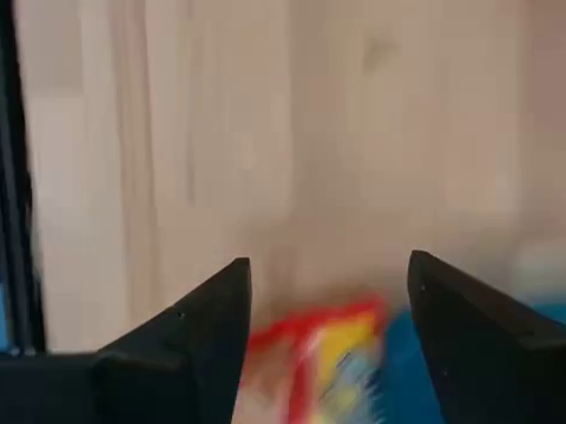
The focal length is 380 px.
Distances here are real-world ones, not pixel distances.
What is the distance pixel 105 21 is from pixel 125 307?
0.190m

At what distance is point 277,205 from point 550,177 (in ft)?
0.539

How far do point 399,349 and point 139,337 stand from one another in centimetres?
19.5

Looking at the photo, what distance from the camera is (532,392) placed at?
0.196 feet

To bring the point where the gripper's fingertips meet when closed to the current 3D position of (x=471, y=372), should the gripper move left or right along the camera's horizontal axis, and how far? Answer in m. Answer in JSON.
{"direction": "right", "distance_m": 0.026}

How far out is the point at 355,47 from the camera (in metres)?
0.231

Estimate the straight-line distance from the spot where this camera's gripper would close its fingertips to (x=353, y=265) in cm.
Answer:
14.0

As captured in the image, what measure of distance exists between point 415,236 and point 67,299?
0.240 metres

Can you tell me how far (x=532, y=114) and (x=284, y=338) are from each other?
196 mm

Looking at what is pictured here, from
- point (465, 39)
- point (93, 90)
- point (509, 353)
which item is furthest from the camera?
point (93, 90)

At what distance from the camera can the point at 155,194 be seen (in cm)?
25.5

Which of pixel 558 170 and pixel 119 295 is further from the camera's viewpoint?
pixel 119 295

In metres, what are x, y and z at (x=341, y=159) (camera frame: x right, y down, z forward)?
(0.036, -0.032, 0.239)

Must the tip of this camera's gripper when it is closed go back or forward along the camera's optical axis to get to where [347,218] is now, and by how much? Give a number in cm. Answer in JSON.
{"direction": "forward", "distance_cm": 13.3}

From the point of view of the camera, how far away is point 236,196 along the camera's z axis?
248 mm

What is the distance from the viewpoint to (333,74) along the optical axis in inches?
9.23

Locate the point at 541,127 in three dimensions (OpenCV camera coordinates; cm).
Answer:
(15.2, -5.0, 22.3)

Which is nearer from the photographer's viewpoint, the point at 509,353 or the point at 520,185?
the point at 509,353

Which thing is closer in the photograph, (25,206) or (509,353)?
(509,353)

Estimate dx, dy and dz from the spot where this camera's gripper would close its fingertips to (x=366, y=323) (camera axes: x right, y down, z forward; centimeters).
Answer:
(3.7, 4.6, 11.5)

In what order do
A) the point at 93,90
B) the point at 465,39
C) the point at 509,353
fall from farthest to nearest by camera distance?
the point at 93,90 → the point at 465,39 → the point at 509,353

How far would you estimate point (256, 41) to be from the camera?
238 millimetres

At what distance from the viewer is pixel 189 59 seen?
0.800 feet

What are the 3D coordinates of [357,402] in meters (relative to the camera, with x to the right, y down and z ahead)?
(0.042, 0.108, 0.216)

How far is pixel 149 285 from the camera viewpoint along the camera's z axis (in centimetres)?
26.2

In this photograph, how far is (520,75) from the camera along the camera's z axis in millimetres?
222

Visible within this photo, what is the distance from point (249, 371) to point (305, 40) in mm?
202
